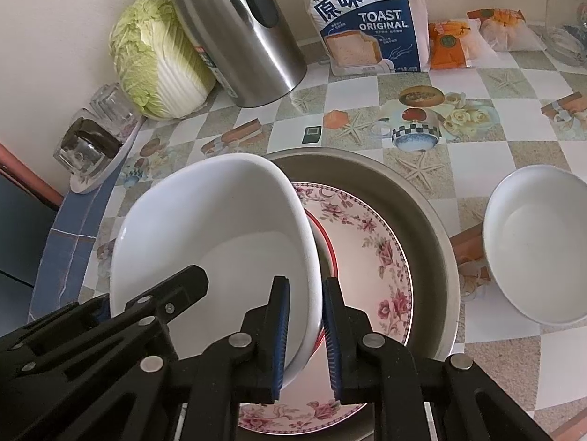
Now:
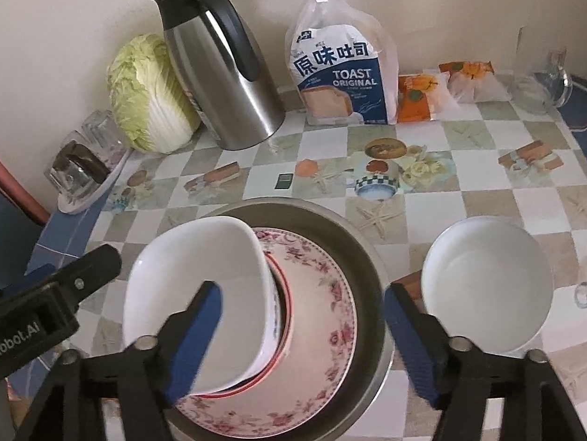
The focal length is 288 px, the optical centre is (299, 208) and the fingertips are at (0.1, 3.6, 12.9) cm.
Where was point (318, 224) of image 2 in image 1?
[358, 175]
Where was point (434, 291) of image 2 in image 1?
[496, 249]
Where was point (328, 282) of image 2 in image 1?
[375, 242]
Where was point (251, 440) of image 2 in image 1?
[290, 436]
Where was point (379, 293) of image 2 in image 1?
[437, 254]
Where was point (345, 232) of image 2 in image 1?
[391, 183]
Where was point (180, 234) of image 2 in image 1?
[190, 176]
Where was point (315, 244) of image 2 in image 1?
[358, 198]
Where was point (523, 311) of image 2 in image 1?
[586, 273]
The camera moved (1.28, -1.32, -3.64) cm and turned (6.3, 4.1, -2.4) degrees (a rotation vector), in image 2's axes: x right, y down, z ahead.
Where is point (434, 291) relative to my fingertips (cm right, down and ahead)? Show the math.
Match in image 1: (496, 249)
Lens distortion: too large to triangulate
Depth by eye ≈ 20.1 cm
Right of the camera ≈ 10.6 cm
Down from the camera ≈ 6.5 cm
From the fingertips = (right, down, depth) - fingertips = (10.6, 6.5, 20.1) - (0.1, 3.6, 12.9) = (10.5, 2.9, 7.2) cm
Between the fingers? no
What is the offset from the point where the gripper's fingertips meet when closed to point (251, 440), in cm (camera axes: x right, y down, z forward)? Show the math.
Match in image 1: (290, 436)
Lens distortion: too large to triangulate
Depth by eye ≈ 15.2 cm
Right of the camera ≈ -3.4 cm
Down from the camera ≈ 16.3 cm
From the fingertips = (right, down, depth) - fingertips = (-3.4, 16.3, 15.2) - (0.1, 3.6, 12.9) = (-3.5, 12.7, 2.3) cm
Between the fingers? no
